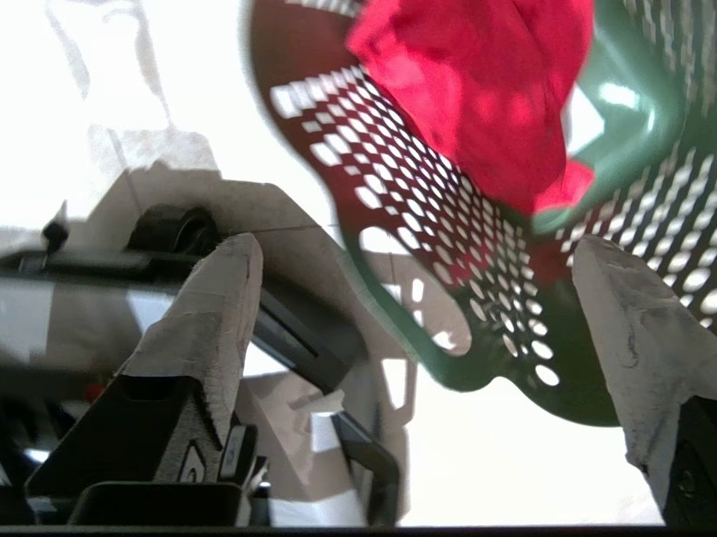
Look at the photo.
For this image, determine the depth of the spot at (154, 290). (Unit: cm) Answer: 44.3 centimeters
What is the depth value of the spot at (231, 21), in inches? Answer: 20.5 inches
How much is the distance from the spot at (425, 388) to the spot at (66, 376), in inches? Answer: 17.1 inches
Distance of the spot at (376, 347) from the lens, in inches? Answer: 25.9 inches
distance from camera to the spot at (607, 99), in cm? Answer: 52.7 centimeters
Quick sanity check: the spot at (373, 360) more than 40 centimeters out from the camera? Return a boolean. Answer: true
